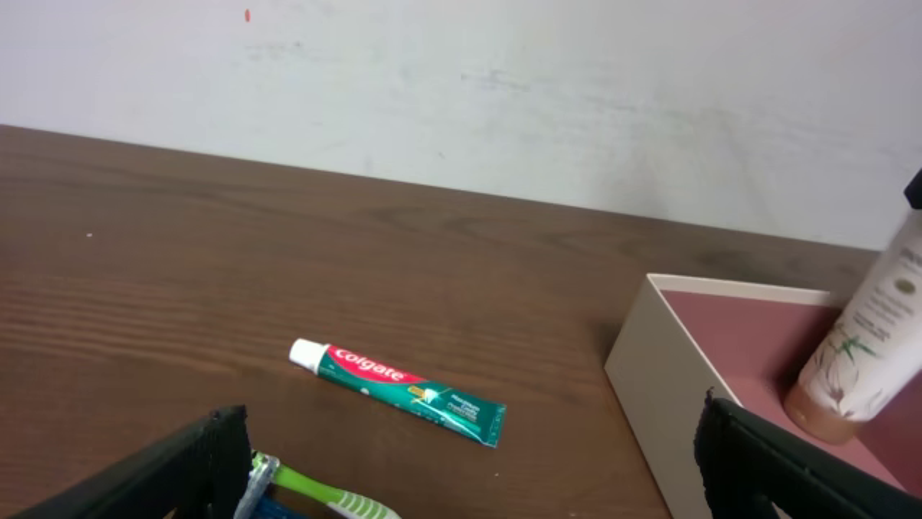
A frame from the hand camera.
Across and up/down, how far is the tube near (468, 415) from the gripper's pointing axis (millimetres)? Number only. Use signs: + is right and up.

+3, -146

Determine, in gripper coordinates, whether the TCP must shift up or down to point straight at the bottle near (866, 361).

down

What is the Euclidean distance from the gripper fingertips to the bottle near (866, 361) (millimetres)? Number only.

330

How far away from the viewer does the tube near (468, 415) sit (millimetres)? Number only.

296

